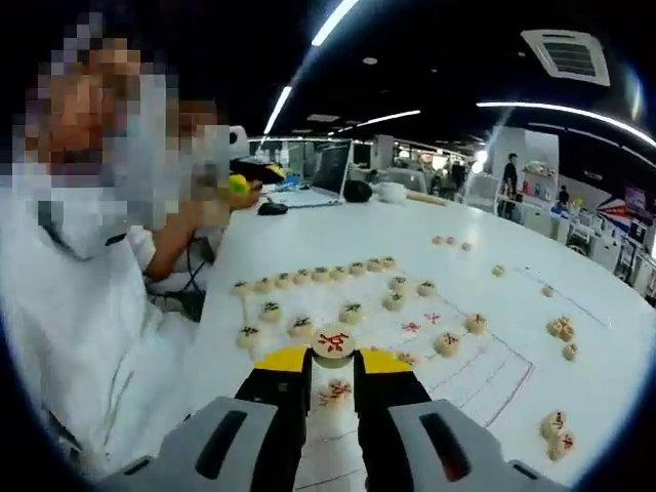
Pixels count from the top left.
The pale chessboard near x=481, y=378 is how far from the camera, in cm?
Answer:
~13.9 centimetres
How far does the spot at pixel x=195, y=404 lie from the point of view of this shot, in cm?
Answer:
~11.6 centimetres
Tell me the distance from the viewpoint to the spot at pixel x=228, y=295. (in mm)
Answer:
~265 millimetres
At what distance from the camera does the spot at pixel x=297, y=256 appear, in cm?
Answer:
~38.9 centimetres
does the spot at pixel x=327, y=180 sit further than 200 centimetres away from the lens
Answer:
no
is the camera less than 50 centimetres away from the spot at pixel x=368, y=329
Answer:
yes
